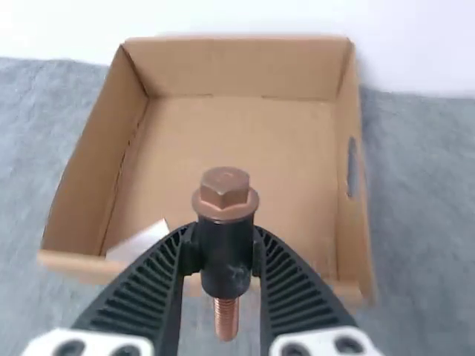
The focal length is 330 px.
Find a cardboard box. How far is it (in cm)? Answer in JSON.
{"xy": [266, 107], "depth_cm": 32.5}
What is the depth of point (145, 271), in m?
0.100
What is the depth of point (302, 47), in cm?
27.5
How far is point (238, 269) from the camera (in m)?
0.120
